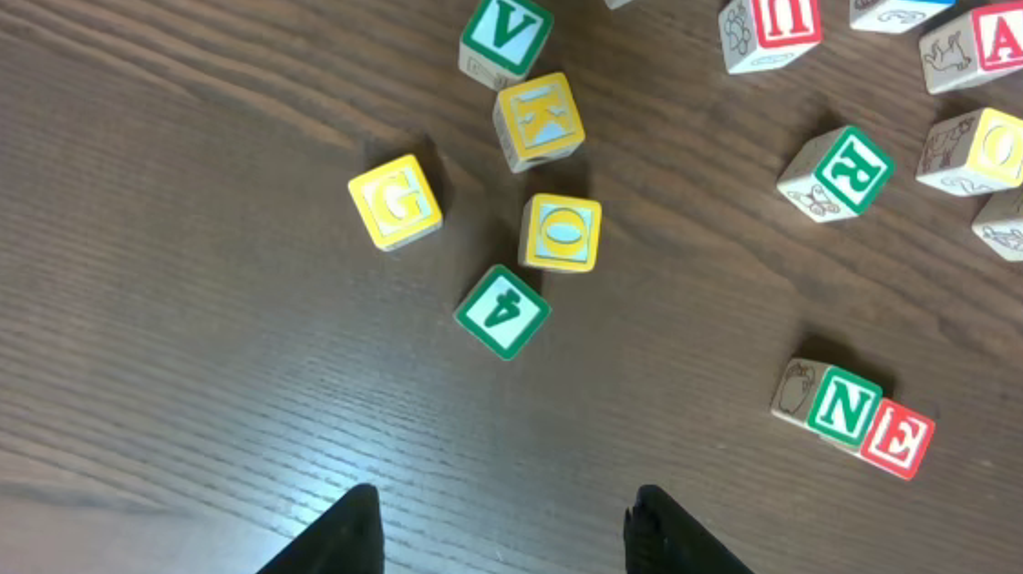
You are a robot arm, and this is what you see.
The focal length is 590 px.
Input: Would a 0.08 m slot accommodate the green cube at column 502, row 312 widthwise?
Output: Yep.
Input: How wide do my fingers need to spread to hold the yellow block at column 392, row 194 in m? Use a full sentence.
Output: The estimated width of the yellow block at column 392, row 194 is 0.029 m.
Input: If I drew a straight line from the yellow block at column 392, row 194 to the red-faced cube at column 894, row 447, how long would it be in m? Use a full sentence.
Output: The estimated distance from the red-faced cube at column 894, row 447 to the yellow block at column 392, row 194 is 0.249 m.
